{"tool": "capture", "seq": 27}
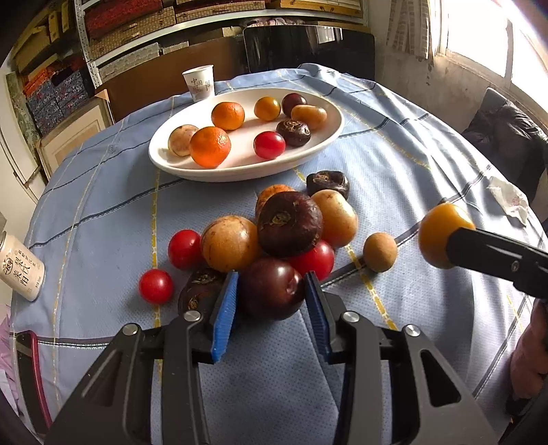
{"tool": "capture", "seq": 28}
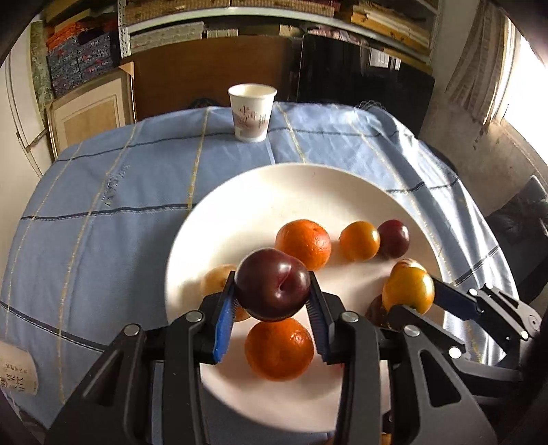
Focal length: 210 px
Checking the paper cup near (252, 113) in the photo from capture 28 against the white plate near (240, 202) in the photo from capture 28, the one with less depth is the white plate.
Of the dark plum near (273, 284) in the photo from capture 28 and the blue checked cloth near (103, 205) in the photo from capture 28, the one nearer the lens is the dark plum.
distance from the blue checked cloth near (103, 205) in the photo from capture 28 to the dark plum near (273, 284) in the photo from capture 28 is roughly 0.267 m
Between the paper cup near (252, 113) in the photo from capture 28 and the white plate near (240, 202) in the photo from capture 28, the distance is 0.157 m.
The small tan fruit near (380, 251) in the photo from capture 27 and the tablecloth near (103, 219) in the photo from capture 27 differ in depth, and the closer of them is the small tan fruit.
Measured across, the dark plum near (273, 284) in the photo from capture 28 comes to 0.037 m.
